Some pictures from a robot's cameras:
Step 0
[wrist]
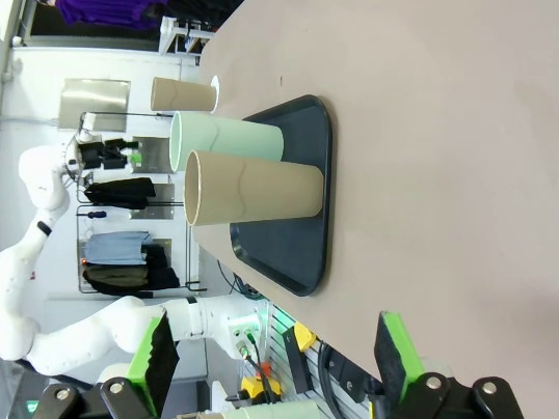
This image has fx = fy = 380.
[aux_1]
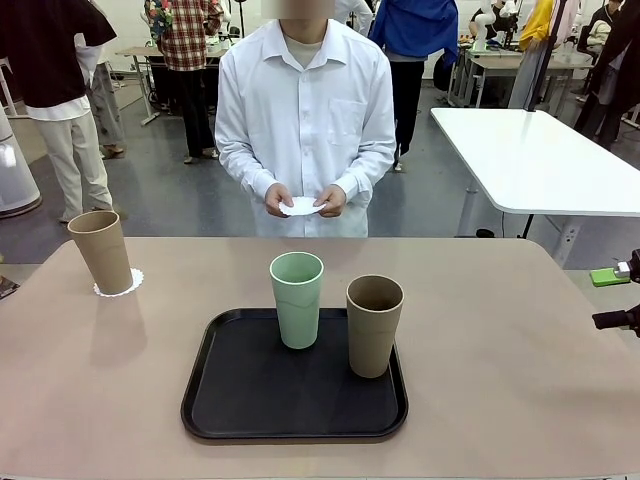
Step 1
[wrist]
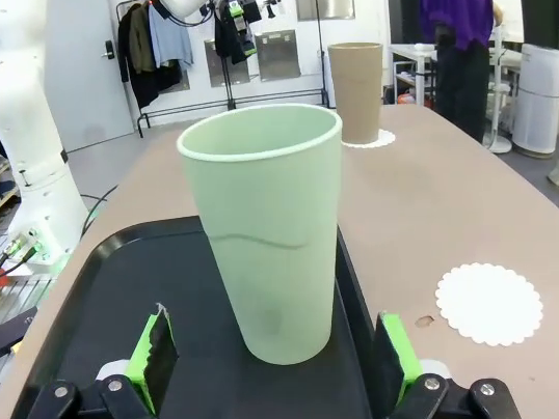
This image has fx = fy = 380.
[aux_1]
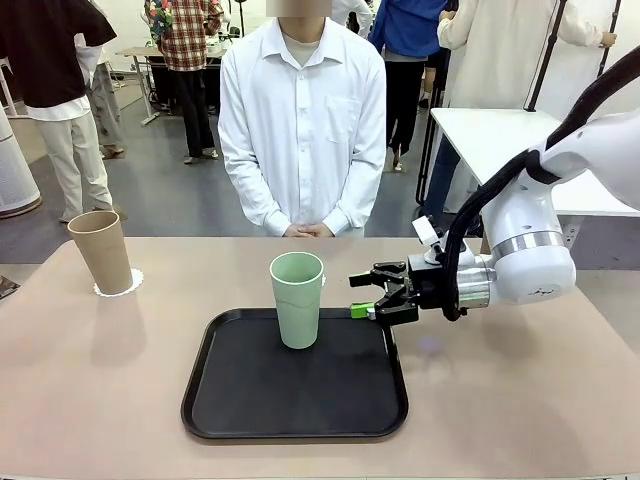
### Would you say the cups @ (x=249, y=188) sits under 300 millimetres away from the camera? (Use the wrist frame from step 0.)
no

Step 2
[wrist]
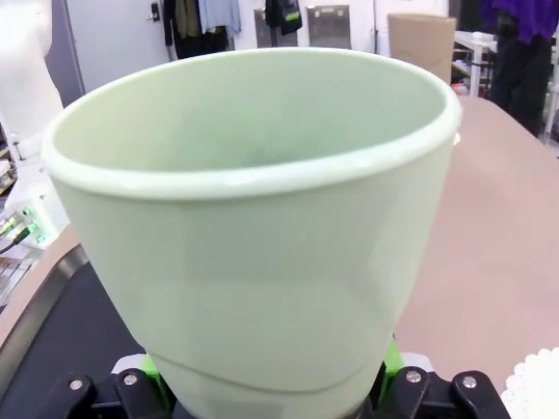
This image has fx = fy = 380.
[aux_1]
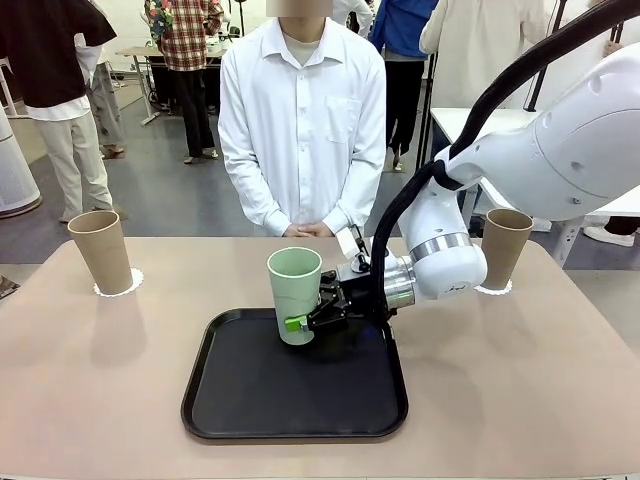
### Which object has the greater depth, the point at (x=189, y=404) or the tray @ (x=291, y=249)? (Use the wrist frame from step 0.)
the point at (x=189, y=404)

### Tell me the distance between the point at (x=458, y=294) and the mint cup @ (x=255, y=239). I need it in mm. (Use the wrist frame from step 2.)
roughly 236 millimetres

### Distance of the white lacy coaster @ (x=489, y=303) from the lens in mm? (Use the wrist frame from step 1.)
roughly 267 millimetres

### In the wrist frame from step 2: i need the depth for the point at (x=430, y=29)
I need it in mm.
roughly 366 millimetres

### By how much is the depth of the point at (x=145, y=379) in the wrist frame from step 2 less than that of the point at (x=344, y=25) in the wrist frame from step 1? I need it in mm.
3484 millimetres

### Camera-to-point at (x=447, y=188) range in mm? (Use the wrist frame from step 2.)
roughly 356 millimetres

